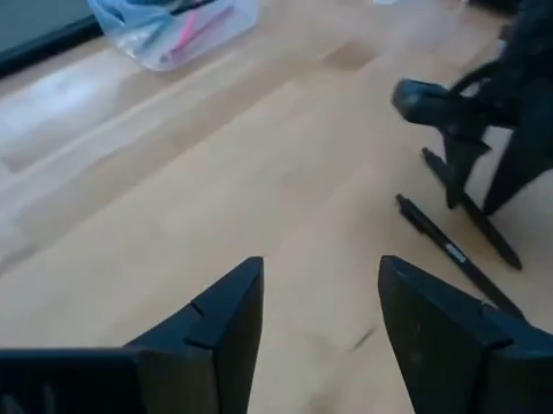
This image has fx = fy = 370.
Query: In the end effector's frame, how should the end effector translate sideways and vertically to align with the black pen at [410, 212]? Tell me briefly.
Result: It's 10.7 cm to the right and 6.3 cm down.
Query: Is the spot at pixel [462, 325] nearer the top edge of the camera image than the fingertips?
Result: No.
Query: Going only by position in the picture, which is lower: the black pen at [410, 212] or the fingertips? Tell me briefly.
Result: In the picture, the fingertips appear lower than the black pen at [410, 212].
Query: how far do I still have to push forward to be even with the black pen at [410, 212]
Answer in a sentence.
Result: The along-axis distance from the fingertips to the black pen at [410, 212] works out to 22.6 cm.
